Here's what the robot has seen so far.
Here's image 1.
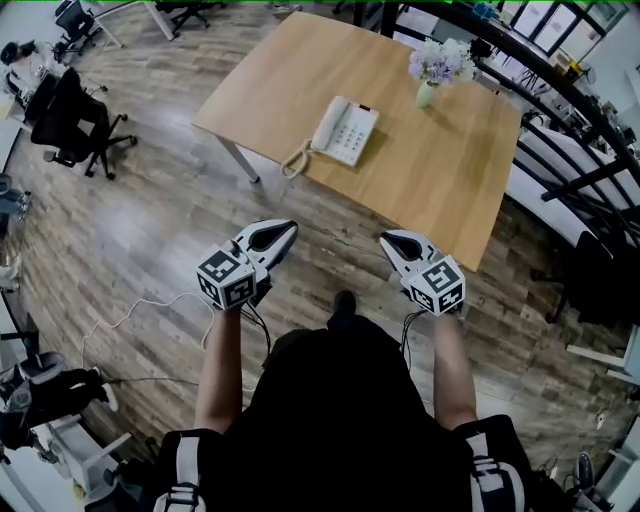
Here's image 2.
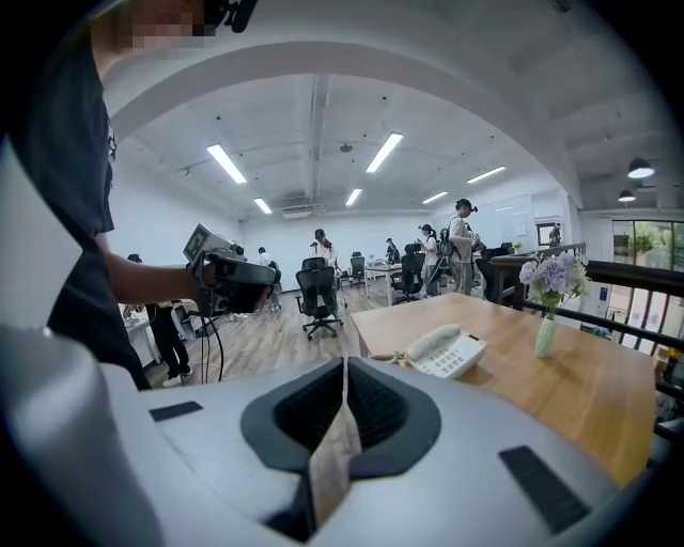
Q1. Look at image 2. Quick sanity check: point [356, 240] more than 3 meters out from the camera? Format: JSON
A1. {"estimate": true}

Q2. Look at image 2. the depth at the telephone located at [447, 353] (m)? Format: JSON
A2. {"estimate_m": 0.40}

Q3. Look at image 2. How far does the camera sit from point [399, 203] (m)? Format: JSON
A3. {"estimate_m": 5.61}

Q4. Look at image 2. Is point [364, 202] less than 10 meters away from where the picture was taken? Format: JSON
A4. {"estimate": true}

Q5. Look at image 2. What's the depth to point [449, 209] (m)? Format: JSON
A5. {"estimate_m": 4.83}

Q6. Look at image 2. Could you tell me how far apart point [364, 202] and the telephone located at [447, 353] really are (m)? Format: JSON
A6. {"estimate_m": 5.78}

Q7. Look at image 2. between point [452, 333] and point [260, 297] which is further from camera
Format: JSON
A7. {"estimate": "point [452, 333]"}

